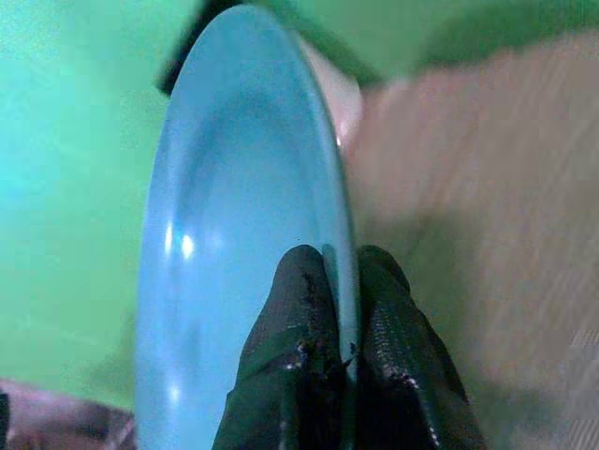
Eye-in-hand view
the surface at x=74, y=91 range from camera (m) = 0.356
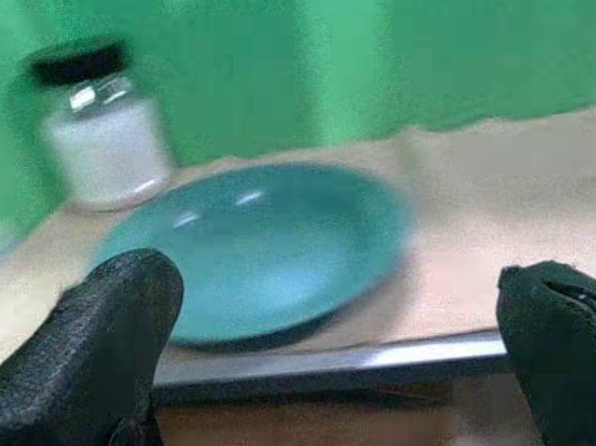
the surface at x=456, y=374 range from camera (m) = 0.279
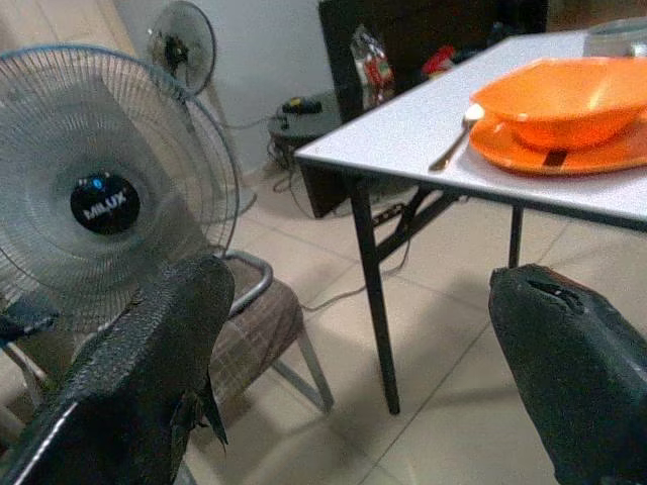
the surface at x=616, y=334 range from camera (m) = 0.064
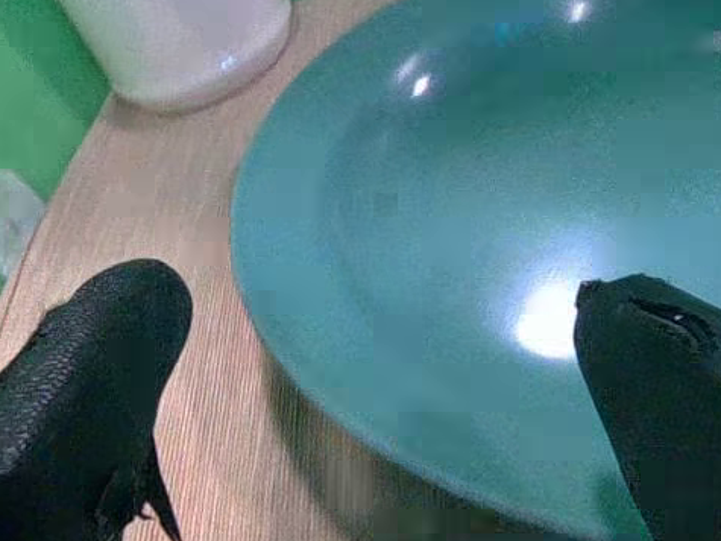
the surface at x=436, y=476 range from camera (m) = 0.114
